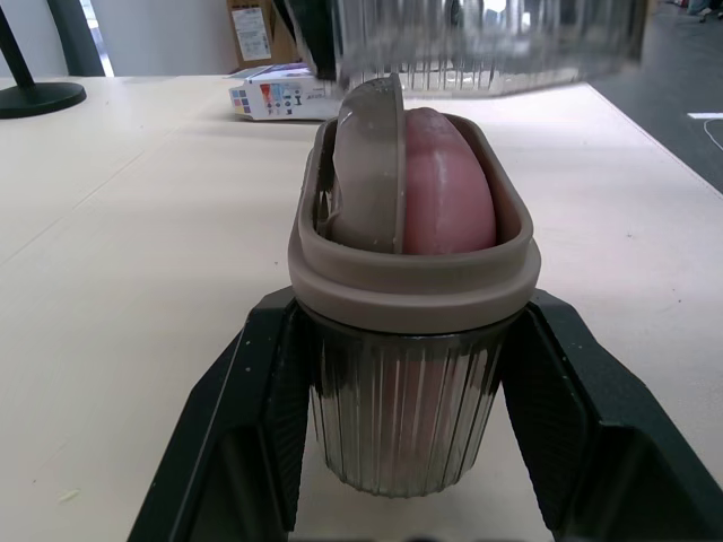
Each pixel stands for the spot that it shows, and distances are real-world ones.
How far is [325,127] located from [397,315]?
0.169 feet

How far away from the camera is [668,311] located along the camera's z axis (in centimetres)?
18.4

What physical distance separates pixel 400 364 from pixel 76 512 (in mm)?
106

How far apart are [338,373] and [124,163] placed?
0.337 m

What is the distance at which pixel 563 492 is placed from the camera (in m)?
0.065

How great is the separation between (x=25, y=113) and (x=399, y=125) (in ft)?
1.810

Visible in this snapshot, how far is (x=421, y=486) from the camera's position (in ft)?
0.303

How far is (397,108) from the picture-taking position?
0.077m

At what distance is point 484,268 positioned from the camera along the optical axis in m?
0.066

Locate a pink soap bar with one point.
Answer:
(451, 186)

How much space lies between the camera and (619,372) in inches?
2.49

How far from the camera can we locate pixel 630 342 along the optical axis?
6.63 inches

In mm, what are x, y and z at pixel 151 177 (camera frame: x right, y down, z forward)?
(-150, -66, 314)

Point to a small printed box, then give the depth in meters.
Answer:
[276, 93], 0.387 meters

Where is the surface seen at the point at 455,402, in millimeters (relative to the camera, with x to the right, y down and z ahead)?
(16, 24, 79)

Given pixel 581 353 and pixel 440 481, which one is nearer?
pixel 581 353

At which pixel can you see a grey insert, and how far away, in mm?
(371,168), 72 mm

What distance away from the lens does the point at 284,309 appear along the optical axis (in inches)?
3.02
